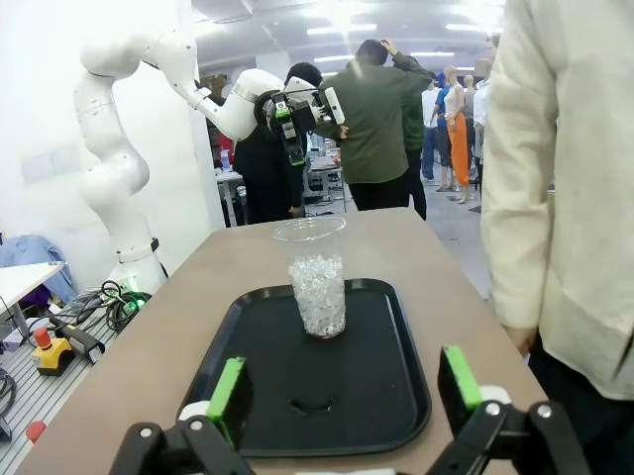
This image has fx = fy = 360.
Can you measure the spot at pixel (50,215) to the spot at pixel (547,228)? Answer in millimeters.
Best guess: 2709 mm.

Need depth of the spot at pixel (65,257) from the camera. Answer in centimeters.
Roughly 217.5 cm from the viewpoint.

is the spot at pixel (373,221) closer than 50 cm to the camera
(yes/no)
no

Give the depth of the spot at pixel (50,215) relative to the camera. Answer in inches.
I'd estimate 81.1 in.

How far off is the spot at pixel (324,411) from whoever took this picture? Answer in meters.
0.333 m or so.

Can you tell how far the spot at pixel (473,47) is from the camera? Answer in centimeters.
514.0 cm, roughly.

